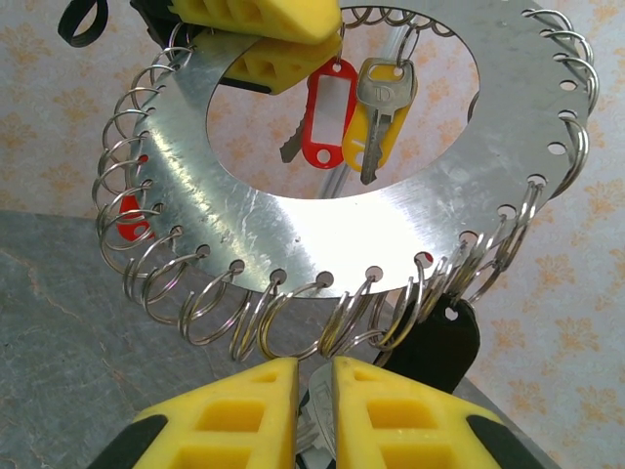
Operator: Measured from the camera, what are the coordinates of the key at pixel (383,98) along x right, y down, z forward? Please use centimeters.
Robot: (2.7, -5.4, 15.4)
